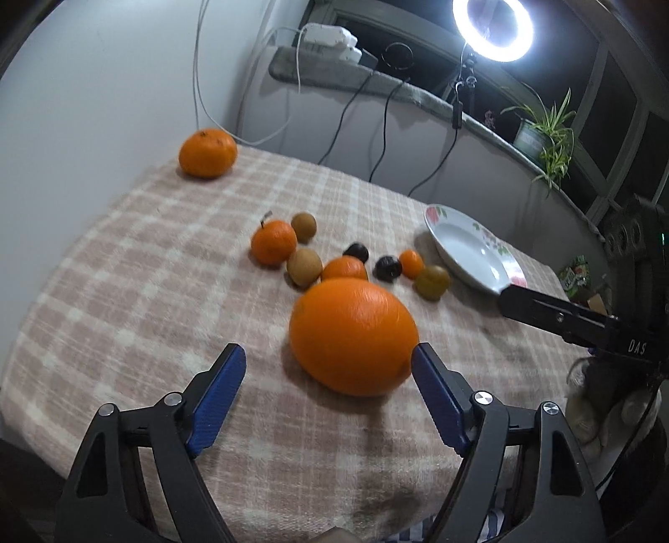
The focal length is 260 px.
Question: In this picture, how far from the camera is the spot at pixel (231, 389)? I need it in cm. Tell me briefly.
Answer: About 9.6cm from the camera.

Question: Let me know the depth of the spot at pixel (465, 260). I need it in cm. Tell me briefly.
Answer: It's roughly 30.6cm from the lens.

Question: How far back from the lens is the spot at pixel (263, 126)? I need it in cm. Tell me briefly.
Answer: It's roughly 48.7cm from the lens.

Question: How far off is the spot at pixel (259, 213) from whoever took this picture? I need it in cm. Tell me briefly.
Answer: 24.6cm from the camera.

